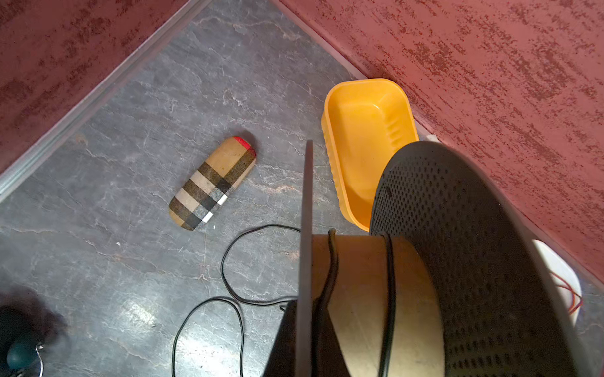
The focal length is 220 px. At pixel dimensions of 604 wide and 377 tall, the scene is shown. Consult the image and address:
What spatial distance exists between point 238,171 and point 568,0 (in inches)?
17.44

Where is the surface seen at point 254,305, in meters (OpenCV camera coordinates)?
(-0.077, 0.178, 0.371)

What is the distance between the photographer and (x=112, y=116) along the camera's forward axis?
14.33 inches

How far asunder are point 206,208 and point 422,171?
31.2 centimetres

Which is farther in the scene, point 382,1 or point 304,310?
point 382,1

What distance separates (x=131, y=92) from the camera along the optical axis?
374 mm

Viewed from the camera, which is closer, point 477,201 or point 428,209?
point 477,201

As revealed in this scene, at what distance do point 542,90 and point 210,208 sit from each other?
0.512m

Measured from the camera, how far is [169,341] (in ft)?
1.126

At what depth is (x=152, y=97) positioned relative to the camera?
380mm

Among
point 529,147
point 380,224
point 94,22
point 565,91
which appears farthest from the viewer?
point 529,147

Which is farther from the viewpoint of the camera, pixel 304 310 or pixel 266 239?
pixel 266 239

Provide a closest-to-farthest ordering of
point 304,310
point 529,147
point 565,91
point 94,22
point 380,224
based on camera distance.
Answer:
point 304,310
point 380,224
point 565,91
point 94,22
point 529,147

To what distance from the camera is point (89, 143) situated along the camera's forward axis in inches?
13.90

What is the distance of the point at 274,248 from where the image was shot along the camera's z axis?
390 mm

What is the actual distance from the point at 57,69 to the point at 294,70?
37.0 cm

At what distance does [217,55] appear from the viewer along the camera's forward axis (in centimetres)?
41.2

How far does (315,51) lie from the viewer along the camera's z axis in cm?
45.4

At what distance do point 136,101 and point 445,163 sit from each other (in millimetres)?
455

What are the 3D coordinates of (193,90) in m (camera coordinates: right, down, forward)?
(-0.191, -0.161, 0.395)

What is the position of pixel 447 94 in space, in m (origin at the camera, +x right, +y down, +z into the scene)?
(0.269, -0.162, 0.408)

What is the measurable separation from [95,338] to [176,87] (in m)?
0.378

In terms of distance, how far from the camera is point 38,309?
317 mm
